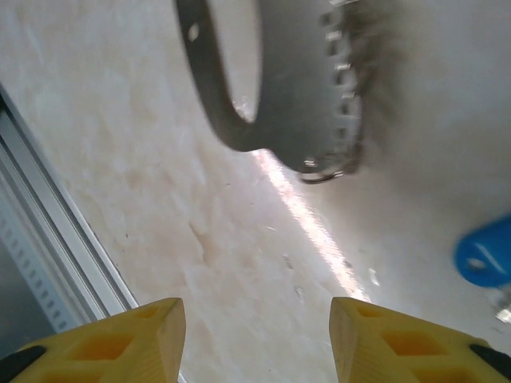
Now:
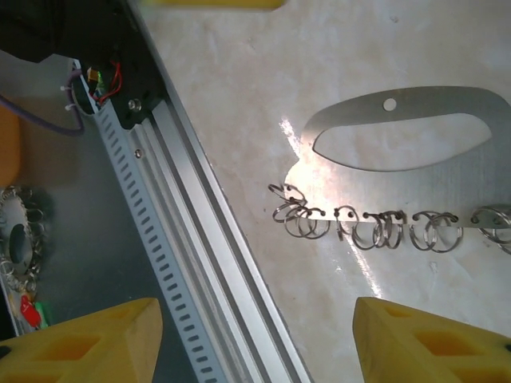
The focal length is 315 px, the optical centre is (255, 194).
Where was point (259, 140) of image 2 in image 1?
[104, 154]
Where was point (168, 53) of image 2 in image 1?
out of view
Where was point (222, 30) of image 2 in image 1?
[37, 18]
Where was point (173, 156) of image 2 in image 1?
[29, 179]
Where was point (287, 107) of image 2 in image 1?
[122, 111]
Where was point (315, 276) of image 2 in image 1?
[189, 307]
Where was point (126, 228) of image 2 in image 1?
[6, 263]
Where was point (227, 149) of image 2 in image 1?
[77, 167]
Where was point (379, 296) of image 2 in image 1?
[253, 326]
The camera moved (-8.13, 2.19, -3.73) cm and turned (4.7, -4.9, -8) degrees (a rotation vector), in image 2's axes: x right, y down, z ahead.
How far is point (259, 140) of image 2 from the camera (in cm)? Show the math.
Same point in image 1: (104, 154)
Lens distortion: small
Corrected for the turn = (104, 154) rotated by (-4.7, 4.9, 8) degrees = (142, 163)
Shift in x = 142 − 259 = -117 px
Pixels from centre = 142 − 255 = -113 px
Depth = (focal length × move right − pixels from centre × move ahead) / shift = (315 × (-8.13) − (-113) × (-3.73)) / (-117) = (-2560.95 − 421.49) / (-117) = -2982.44 / (-117) = 25.5 cm
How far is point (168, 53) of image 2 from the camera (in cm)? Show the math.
Same point in image 1: out of view, so can't triangulate
Depth ≈ 30.0 cm
